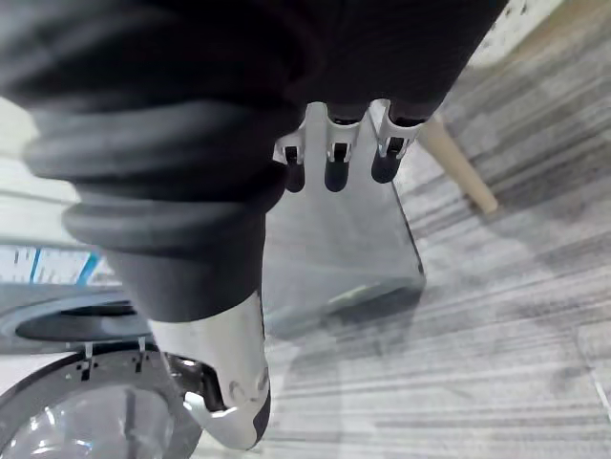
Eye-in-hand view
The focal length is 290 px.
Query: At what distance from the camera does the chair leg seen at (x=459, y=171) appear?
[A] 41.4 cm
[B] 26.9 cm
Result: A
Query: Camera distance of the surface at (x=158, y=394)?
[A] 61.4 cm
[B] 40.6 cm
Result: A
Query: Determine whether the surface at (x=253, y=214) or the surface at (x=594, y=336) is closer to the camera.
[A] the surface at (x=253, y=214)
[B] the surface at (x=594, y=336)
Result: A
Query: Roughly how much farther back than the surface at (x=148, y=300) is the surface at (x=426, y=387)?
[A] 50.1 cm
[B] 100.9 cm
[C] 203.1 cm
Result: A
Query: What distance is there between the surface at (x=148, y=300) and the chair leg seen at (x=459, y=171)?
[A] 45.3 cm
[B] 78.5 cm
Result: A
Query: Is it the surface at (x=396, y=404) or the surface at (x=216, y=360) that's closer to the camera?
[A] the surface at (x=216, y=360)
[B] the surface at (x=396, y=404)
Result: A
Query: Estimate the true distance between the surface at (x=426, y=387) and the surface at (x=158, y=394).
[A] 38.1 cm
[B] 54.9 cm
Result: B
